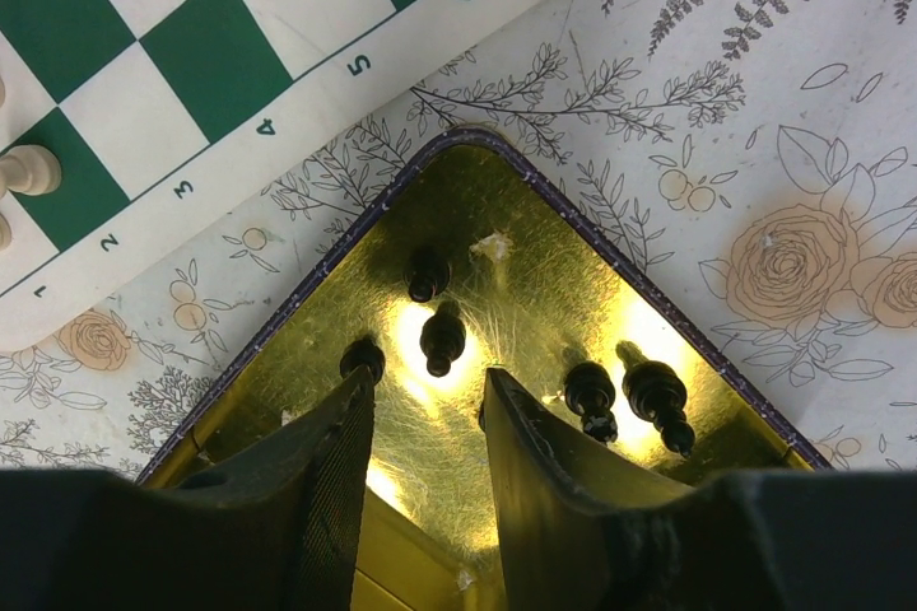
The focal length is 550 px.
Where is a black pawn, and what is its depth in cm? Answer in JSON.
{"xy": [587, 385], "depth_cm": 19.0}
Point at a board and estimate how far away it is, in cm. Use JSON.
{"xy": [178, 96], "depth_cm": 17.6}
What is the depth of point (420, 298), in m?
0.167
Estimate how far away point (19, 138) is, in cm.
18.6
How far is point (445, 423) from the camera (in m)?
0.209
